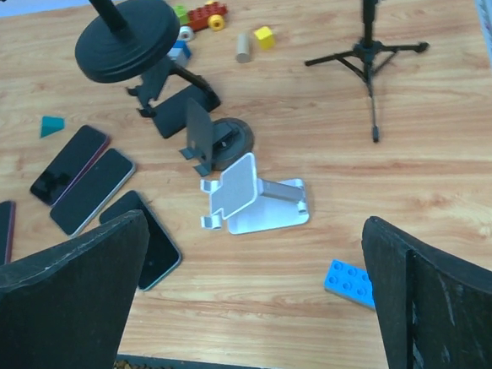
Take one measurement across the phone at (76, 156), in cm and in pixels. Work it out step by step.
Real size ~ 14.3 cm
Edge pixels: (40, 199), (98, 131)
Apparent size = sqrt((98 - 40)**2 + (199 - 131)**2) = 89 px
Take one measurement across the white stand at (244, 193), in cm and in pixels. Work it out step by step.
Real size ~ 12.4 cm
Edge pixels: (209, 199), (303, 184)
Apparent size = sqrt((303 - 209)**2 + (199 - 184)**2) = 95 px
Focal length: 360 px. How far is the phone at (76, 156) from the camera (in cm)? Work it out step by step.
Distance from the camera = focal length * real size / apparent size = 360 * 14.3 / 89 = 57.8 cm
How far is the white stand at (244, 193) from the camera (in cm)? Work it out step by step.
Distance from the camera = focal length * real size / apparent size = 360 * 12.4 / 95 = 47.0 cm
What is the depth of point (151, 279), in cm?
47.8
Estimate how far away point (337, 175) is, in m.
0.499
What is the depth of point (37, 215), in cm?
57.5
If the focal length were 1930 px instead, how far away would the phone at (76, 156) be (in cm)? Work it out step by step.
Distance from the camera = focal length * real size / apparent size = 1930 * 14.3 / 89 = 310.1 cm
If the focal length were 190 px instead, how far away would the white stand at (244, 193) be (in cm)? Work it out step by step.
Distance from the camera = focal length * real size / apparent size = 190 * 12.4 / 95 = 24.8 cm
